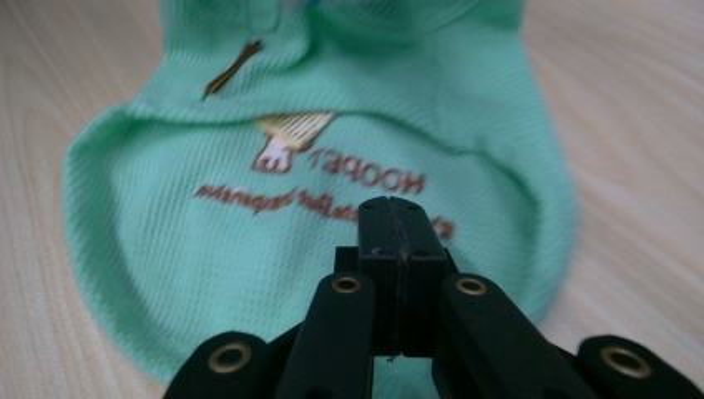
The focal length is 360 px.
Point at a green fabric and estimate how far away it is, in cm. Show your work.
Location: (203, 236)
Edges: (65, 207), (548, 127)
Apparent size = √((548 − 65)² + (207 − 127)²) = 490 px
True size ≈ 19.0 cm
Depth = focal length × true size ÷ apparent size = 360 × 19.0 ÷ 490 = 14.0 cm
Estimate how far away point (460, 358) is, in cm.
6.1
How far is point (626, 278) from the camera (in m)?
0.116
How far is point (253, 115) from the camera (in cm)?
14.9
